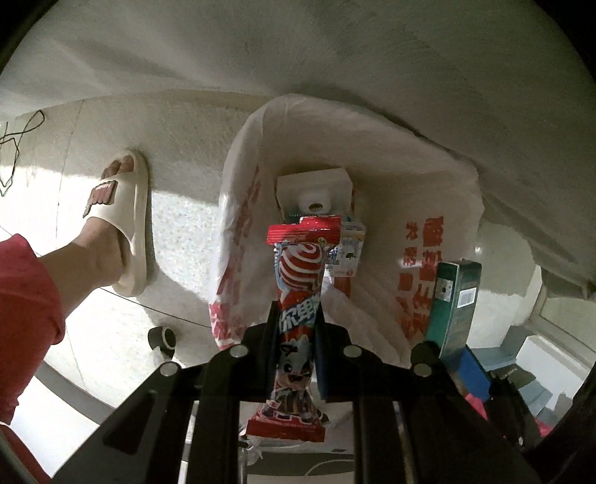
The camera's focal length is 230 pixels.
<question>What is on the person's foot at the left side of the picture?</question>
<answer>It is a light cream-coloured open-toed slide sandal.</answer>
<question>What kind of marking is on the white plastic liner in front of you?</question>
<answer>Red Chinese characters</answer>
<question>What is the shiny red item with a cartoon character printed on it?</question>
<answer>It is a long, narrow wrapped packet that looks like a candy or snack.</answer>
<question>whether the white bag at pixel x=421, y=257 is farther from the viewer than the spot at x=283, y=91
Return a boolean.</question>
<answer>true</answer>
